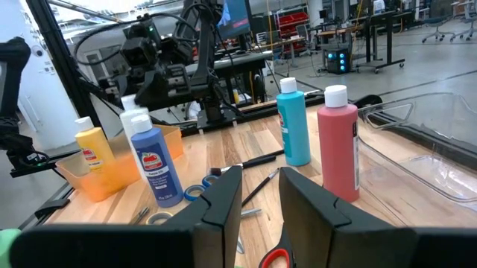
[request] how far away is the white cap at column 335, row 91 from the camera in this shot
A) 64cm
B) 30cm
C) 136cm
[reply] B
[request] Check whether the width of the white cap at column 335, row 91 is under 4cm.
A) No
B) Yes
[reply] B
[request] camera to the pink bottle distance pls
A) 30cm
B) 17cm
[reply] A
